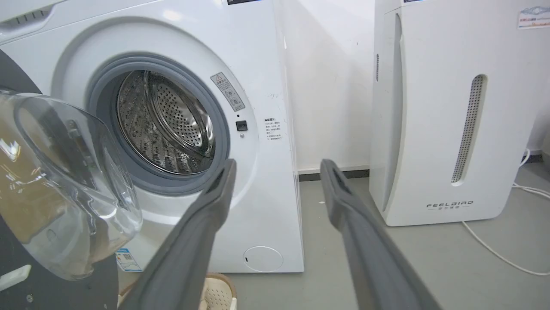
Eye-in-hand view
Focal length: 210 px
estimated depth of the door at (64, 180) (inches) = 9.6
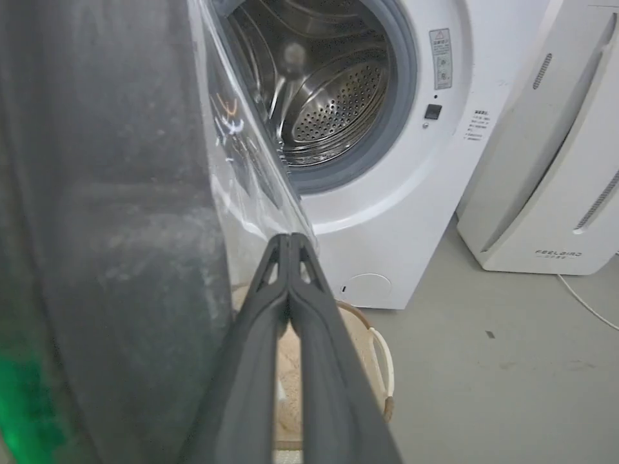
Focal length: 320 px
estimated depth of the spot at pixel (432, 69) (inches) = 17.5
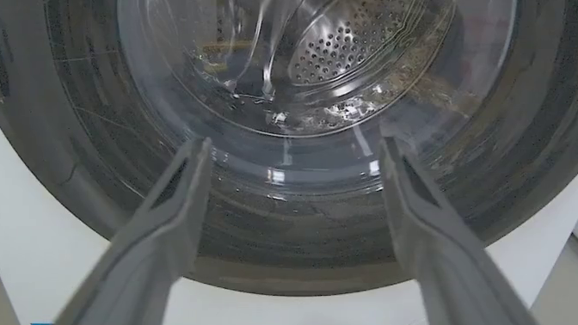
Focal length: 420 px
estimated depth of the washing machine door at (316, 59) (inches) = 14.4
